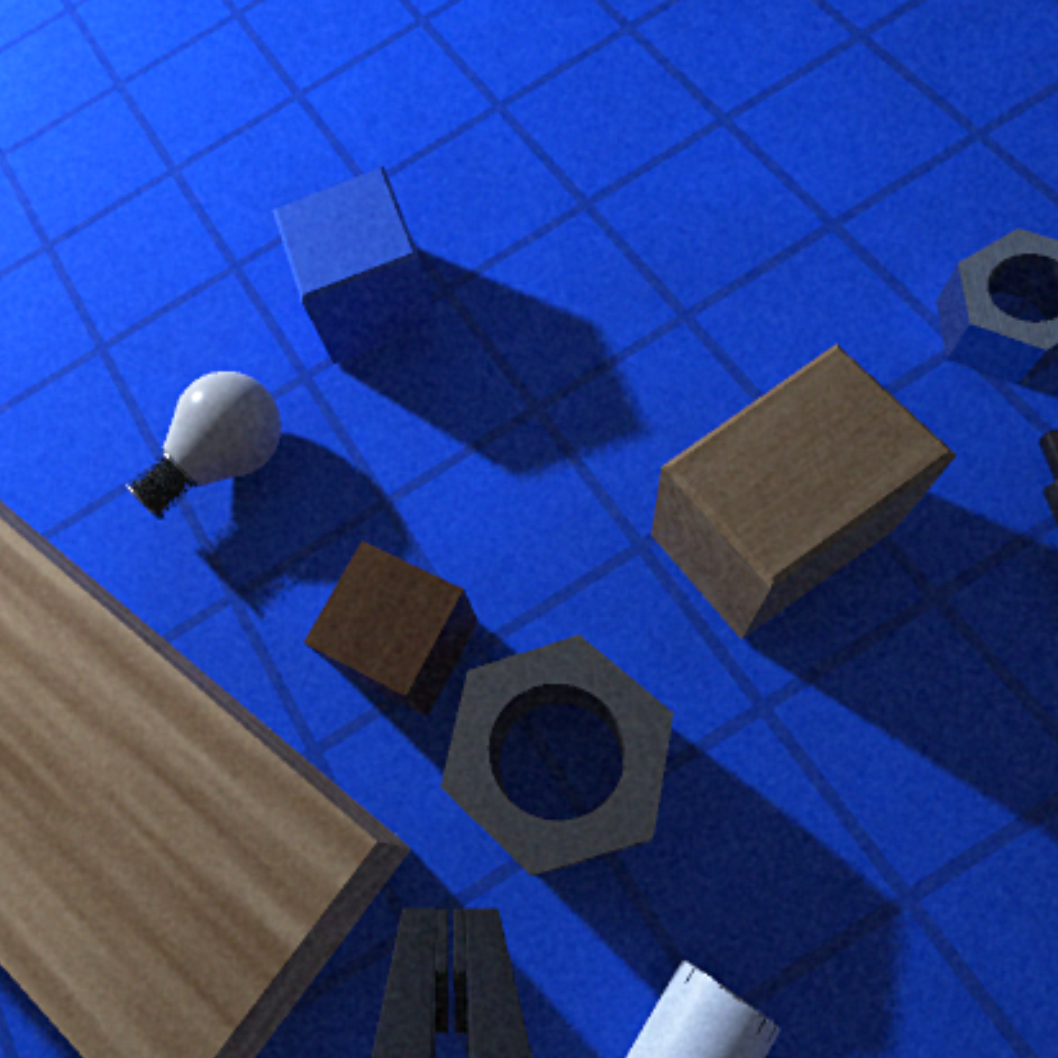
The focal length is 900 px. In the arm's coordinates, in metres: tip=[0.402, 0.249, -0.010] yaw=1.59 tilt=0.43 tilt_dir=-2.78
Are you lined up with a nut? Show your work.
Nut: at (534, 690)
Spot straight below the gripper: (474, 928)
Error right in the picture: about 0.015 m
Error up in the picture: about 0.043 m
Picture right, in the arm's axes = (cos(yaw), sin(yaw)) = (cos(1.59), sin(1.59)) = (-0.019, 1.000)
Picture up, in the arm's axes = (-sin(yaw), cos(yaw)) = (-1.000, -0.019)
Move = error right * picture right + error up * picture up = 0.015 * (-0.019, 1.000) + 0.043 * (-1.000, -0.019) = (-0.043, 0.014) m
Goal = tip + move = (0.402, 0.249) + (-0.043, 0.014) = (0.359, 0.263) m
Distance to move = sqrt((-0.043)^2 + 0.014^2) = 0.045 m
Lined up (within 0.02 m)? 0.045 >= 0.02, so no
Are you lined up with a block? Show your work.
Block: at (393, 628)
Spot straight below the gripper: (474, 928)
Error right in the picture: about -0.011 m
Error up in the picture: about 0.055 m
Picture right, in the arm's axes = (cos(yaw), sin(yaw)) = (cos(1.59), sin(1.59)) = (-0.019, 1.000)
Picture up, in the arm's axes = (-sin(yaw), cos(yaw)) = (-1.000, -0.019)
Move = error right * picture right + error up * picture up = -0.011 * (-0.019, 1.000) + 0.055 * (-1.000, -0.019) = (-0.055, -0.012) m
Goal = tip + move = (0.402, 0.249) + (-0.055, -0.012) = (0.347, 0.237) m
Distance to move = sqrt((-0.055)^2 + (-0.012)^2) = 0.056 m
Lined up (within 0.02 m)? 0.056 >= 0.02, so no
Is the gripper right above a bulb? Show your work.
Bulb: at (211, 439)
Spot straight below the gripper: (474, 928)
Error right in the picture: about -0.053 m
Error up in the picture: about 0.101 m
Picture right, in the arm's axes = (cos(yaw), sin(yaw)) = (cos(1.59), sin(1.59)) = (-0.019, 1.000)
Picture up, in the arm's axes = (-sin(yaw), cos(yaw)) = (-1.000, -0.019)
Move = error right * picture right + error up * picture up = -0.053 * (-0.019, 1.000) + 0.101 * (-1.000, -0.019) = (-0.100, -0.055) m
Goal = tip + move = (0.402, 0.249) + (-0.100, -0.055) = (0.302, 0.194) m
Distance to move = sqrt((-0.100)^2 + (-0.055)^2) = 0.114 m
Lined up (within 0.02 m)? 0.114 >= 0.02, so no
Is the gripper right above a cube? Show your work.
Cube: at (357, 265)
Spot straight below the gripper: (474, 928)
Error right in the picture: about -0.019 m
Error up in the picture: about 0.137 m
Picture right, in the arm's axes = (cos(yaw), sin(yaw)) = (cos(1.59), sin(1.59)) = (-0.019, 1.000)
Picture up, in the arm's axes = (-sin(yaw), cos(yaw)) = (-1.000, -0.019)
Move = error right * picture right + error up * picture up = -0.019 * (-0.019, 1.000) + 0.137 * (-1.000, -0.019) = (-0.137, -0.022) m
Goal = tip + move = (0.402, 0.249) + (-0.137, -0.022) = (0.265, 0.227) m
Distance to move = sqrt((-0.137)^2 + (-0.022)^2) = 0.139 m
Lined up (within 0.02 m)? 0.139 >= 0.02, so no
